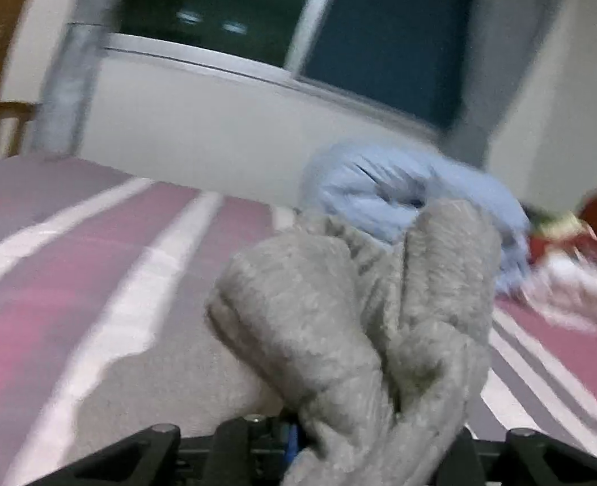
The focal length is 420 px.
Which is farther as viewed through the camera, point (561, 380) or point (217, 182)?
point (217, 182)

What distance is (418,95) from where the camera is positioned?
179.5cm

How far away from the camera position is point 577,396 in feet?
1.581

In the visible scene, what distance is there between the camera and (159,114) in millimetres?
1577

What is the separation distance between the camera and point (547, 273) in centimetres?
89.0

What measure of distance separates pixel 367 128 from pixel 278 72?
45.0 centimetres

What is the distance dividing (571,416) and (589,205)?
1.309 meters

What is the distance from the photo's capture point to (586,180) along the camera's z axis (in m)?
1.471

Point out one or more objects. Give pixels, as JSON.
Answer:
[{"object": "grey pants", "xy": [356, 326]}]

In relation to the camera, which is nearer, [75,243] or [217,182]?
[75,243]

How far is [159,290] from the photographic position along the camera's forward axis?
1.481 ft

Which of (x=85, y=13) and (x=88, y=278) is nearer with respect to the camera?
(x=88, y=278)

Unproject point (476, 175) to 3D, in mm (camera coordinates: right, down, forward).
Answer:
(403, -164, 905)

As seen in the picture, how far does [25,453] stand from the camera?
0.606ft

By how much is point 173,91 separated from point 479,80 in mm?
1294

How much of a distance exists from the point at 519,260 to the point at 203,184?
1.212 metres

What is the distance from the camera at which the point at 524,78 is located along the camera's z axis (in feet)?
5.561

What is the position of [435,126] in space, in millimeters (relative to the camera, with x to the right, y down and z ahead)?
(618, -555, 1837)
